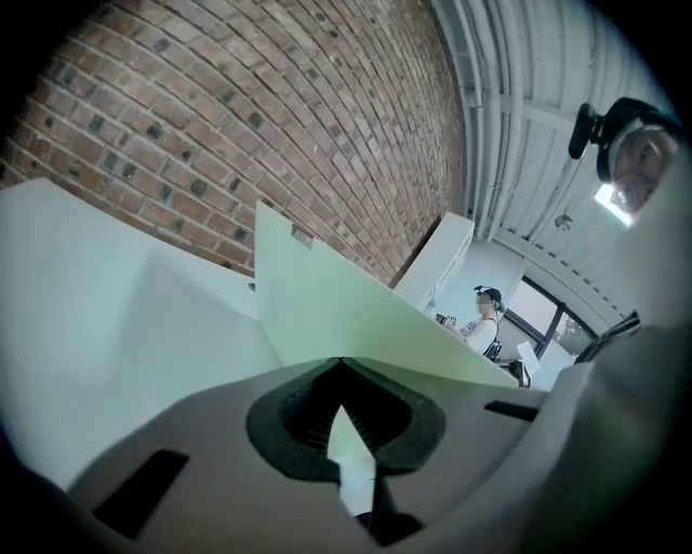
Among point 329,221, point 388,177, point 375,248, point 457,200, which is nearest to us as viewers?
point 329,221

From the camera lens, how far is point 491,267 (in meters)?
1.89

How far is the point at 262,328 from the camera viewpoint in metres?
0.34

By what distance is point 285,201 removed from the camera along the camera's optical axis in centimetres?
49.3

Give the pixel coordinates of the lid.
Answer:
(346, 315)

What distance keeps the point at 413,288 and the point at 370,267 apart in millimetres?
438

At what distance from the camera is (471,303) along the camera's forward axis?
1.88 metres

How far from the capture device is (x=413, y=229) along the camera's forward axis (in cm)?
114.8

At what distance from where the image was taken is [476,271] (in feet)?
6.49

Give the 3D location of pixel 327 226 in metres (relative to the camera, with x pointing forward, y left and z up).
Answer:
(0.653, 0.070, 0.203)

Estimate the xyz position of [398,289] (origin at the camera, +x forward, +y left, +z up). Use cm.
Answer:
(126.8, -43.6, -10.9)

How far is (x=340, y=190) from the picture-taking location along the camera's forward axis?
598 millimetres

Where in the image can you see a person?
(483, 319)

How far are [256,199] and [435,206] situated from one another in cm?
132.1

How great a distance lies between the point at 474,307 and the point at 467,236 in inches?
50.38

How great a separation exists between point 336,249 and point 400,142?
2.028 feet

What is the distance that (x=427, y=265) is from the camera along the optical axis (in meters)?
1.21

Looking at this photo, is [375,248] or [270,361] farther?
[375,248]

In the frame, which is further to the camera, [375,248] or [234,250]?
[375,248]
